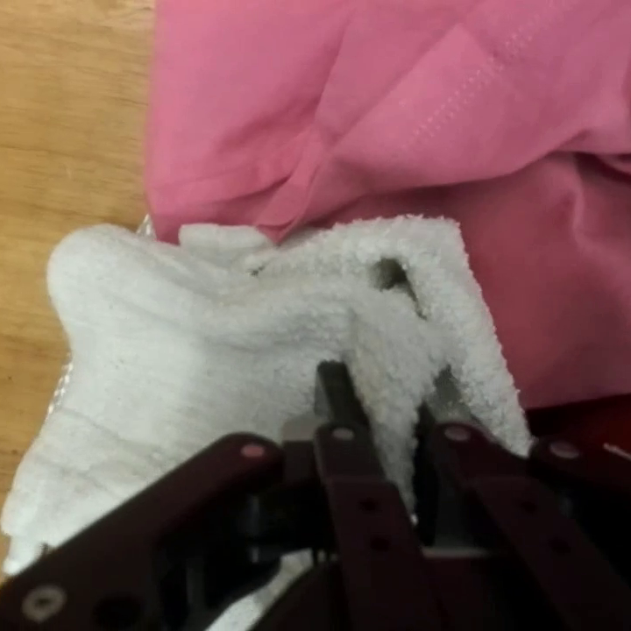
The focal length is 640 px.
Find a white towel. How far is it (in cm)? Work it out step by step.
Location: (207, 321)
Edges: (63, 398), (491, 320)
Apparent size = sqrt((491 - 63)**2 + (398 - 320)**2) = 435 px
True size ~ 11.9 cm
Distance from the camera = focal length * true size / apparent size = 640 * 11.9 / 435 = 17.5 cm
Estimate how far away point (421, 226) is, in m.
0.164
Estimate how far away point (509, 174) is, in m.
0.182
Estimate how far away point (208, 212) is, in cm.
21.0
